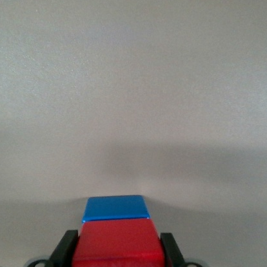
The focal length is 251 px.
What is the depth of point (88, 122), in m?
0.216
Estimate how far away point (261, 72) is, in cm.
22.0
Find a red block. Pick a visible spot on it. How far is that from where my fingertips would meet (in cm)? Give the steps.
Where the fingertips would meet: at (121, 245), depth ≈ 16.4 cm
Red block: at (117, 259), depth ≈ 13.1 cm
Forward = object depth − fingertip depth = 13.1 − 16.4 = -3.3 cm
Right of the fingertips ≈ 0.0 cm
Down from the fingertips ≈ -0.4 cm
Straight-line distance = √(forward² + right² + down²) = √((-3.3)² + 0.0² + (-0.4)²) = 3.3 cm
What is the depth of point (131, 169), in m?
0.225
